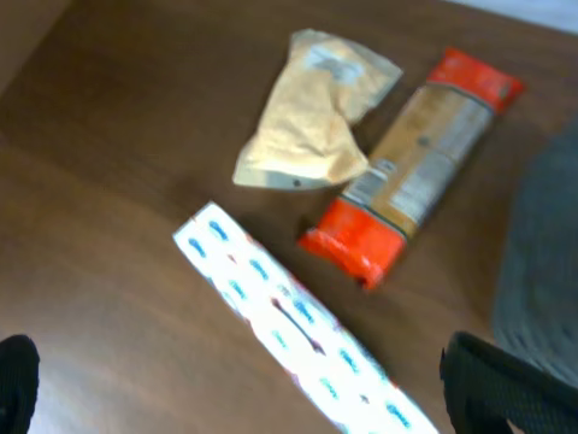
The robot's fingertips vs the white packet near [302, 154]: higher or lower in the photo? lower
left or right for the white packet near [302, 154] right
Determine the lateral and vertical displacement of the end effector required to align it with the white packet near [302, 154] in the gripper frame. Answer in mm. right by 54, down by 57
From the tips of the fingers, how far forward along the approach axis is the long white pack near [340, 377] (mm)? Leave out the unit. 154
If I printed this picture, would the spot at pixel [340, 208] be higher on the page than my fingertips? yes
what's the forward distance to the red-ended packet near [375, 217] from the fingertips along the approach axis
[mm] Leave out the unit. 285
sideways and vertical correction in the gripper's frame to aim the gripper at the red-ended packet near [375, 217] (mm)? right by 122, down by 102
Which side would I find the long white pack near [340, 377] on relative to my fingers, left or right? right
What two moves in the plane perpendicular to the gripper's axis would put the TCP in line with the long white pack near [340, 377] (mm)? right by 70, down by 182
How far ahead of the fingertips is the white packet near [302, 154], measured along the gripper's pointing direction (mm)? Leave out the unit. 349
